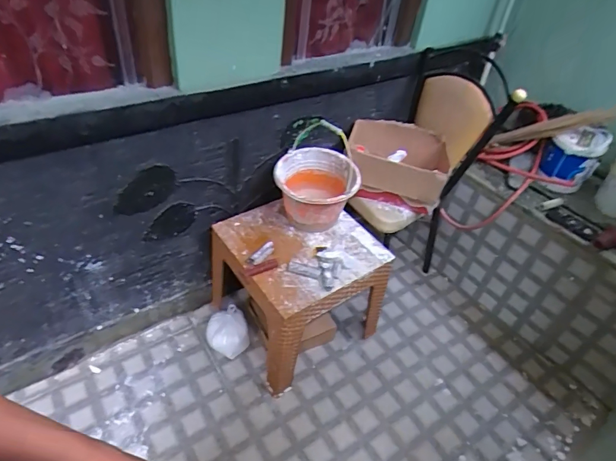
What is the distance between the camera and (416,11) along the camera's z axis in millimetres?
1150

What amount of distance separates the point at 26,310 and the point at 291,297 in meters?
0.793

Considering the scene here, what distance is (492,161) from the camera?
1533 millimetres

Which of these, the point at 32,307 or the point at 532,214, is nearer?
the point at 32,307

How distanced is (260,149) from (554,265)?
1.081 meters

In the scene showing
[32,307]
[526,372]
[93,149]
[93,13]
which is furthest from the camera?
[526,372]

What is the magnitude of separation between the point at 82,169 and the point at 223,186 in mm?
427

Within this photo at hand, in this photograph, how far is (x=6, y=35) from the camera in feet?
2.850

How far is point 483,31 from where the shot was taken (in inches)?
57.31

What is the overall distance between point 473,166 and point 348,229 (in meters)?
0.544

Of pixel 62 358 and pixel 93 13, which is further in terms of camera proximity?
pixel 62 358

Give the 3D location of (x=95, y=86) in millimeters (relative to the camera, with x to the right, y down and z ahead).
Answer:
(-513, -348, 1009)

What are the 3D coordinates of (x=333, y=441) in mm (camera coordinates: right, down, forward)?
(85, 698, 1376)

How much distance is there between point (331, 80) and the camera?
4.158ft

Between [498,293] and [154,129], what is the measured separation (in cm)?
140.1

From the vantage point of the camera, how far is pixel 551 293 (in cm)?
148.9

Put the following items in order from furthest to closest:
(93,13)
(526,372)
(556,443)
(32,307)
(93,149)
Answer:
(526,372) → (556,443) → (32,307) → (93,149) → (93,13)

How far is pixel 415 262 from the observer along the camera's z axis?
200.5cm

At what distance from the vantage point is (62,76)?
988 mm

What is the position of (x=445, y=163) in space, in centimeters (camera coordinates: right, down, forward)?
(48.3, -23.5, 146.6)

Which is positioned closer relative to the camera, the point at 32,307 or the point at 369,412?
the point at 32,307

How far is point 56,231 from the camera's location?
1.132 metres

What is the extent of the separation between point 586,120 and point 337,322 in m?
1.131
